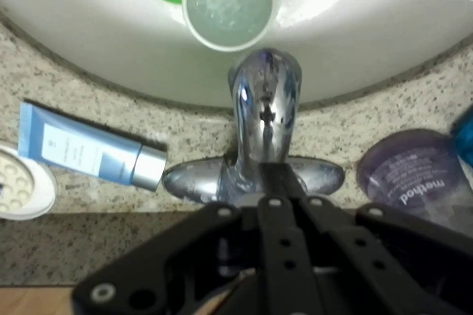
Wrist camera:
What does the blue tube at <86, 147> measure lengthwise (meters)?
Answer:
I'd guess 0.119 meters.
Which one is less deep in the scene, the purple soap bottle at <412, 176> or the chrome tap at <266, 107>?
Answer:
Looks like the chrome tap.
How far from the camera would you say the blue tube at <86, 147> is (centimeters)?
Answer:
28.6 centimeters or so.
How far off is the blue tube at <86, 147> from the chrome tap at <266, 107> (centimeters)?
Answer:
About 15.6 centimeters, straight-line.
